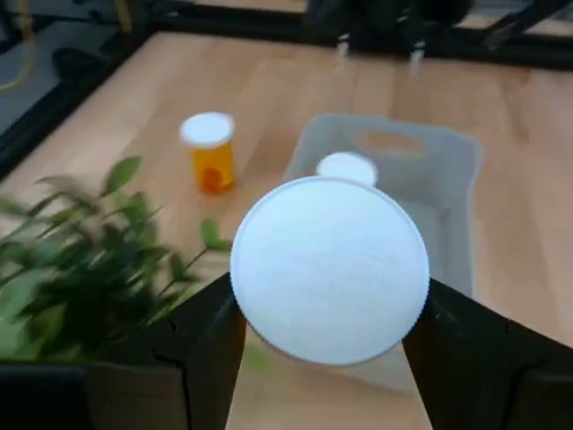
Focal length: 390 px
[request] Which is nearer to us in this shot, point (241, 252) or point (449, 57)?
[reply] point (241, 252)
[request] What depth would a depth sensor at the camera report for point (168, 32)? [inches]
[reply] 23.1 inches
[request] Point (241, 252) is how far from point (290, 31)? [inches]
[reply] 22.1 inches
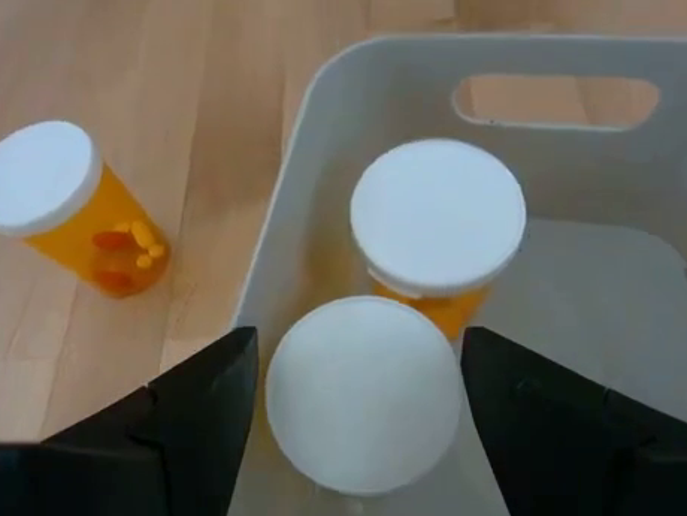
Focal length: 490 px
[request] What depth would a depth sensor at the camera report for point (227, 465)? [inches]
[reply] 2.8 inches
[request] Point (583, 296) is how far from point (70, 400)? [inches]
[reply] 7.3 inches
